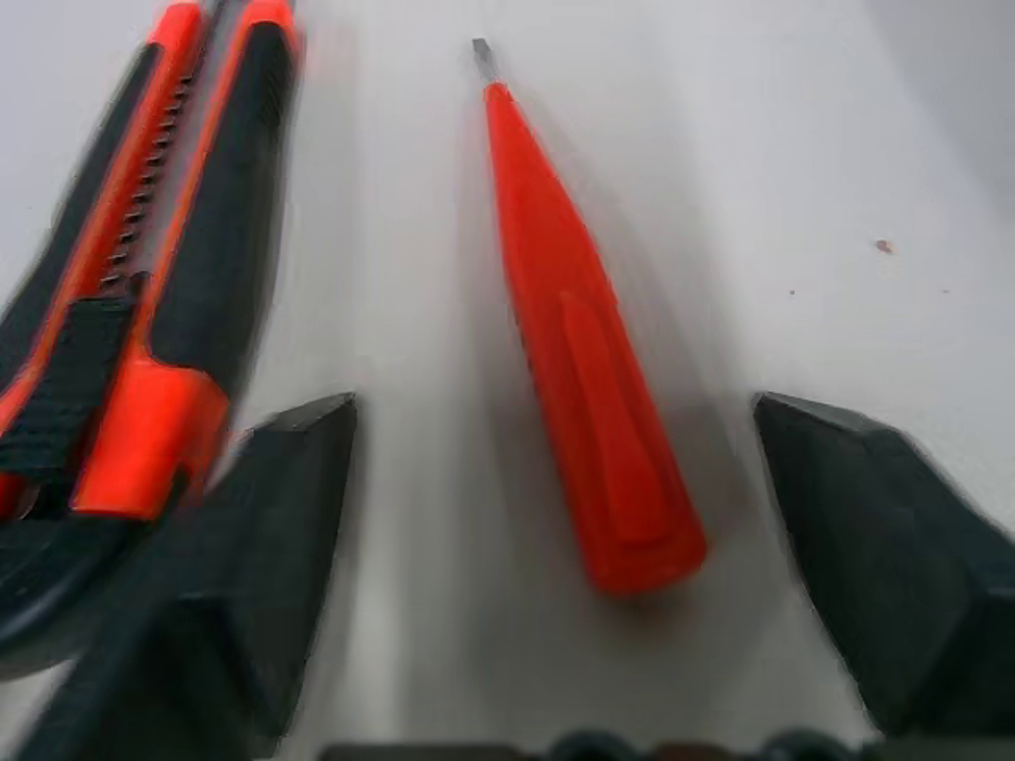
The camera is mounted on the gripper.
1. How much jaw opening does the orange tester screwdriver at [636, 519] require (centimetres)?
1.6 centimetres.
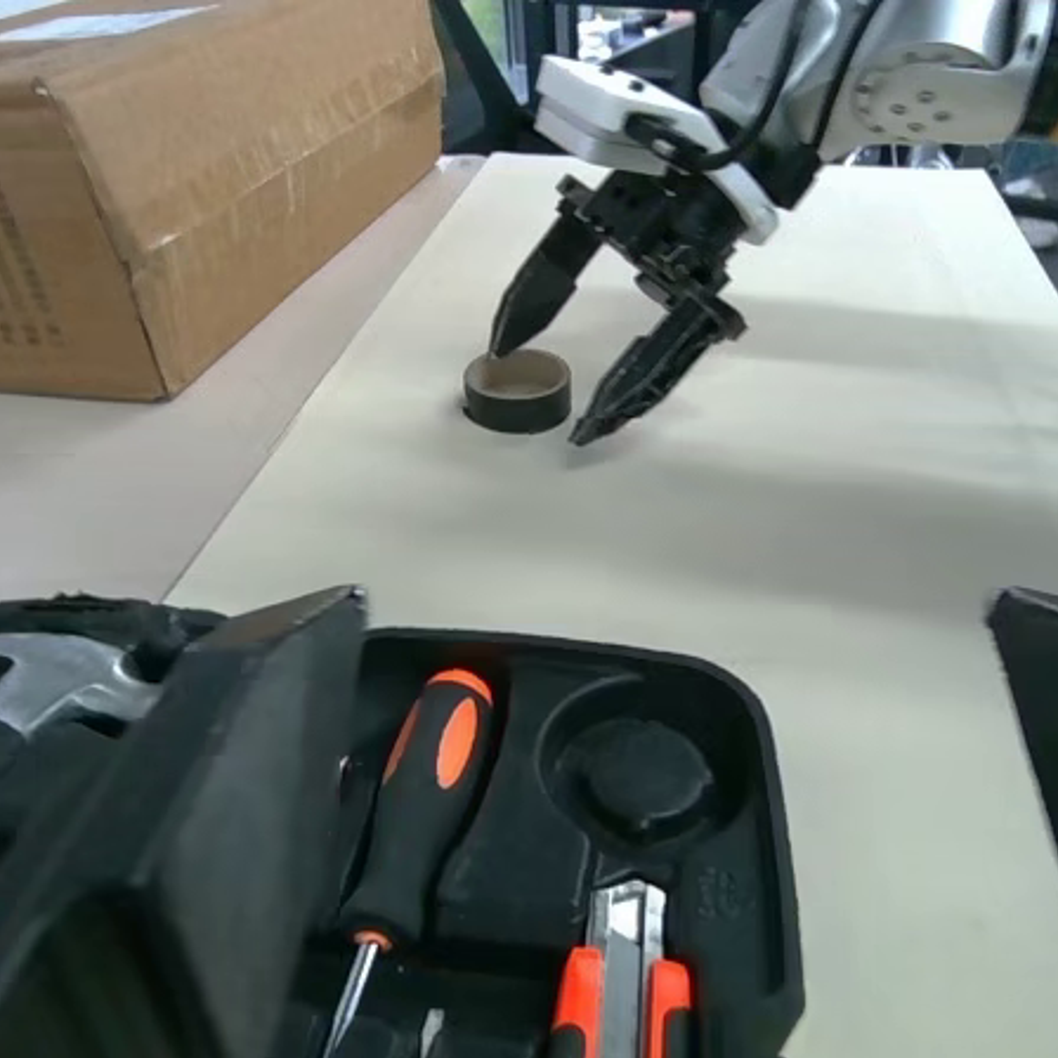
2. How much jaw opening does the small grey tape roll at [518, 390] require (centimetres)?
4.5 centimetres.
